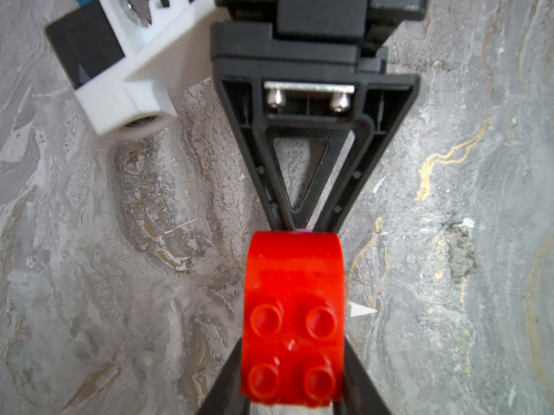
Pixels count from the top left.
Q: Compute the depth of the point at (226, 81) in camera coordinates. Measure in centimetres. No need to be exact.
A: approximately 8 cm
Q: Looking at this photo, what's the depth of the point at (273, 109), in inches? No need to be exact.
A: approximately 3 in
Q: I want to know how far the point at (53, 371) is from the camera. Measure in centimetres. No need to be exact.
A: approximately 18 cm
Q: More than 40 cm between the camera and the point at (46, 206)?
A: no
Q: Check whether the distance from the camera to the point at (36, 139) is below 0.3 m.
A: yes
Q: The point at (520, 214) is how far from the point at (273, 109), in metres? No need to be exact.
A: approximately 0.18 m
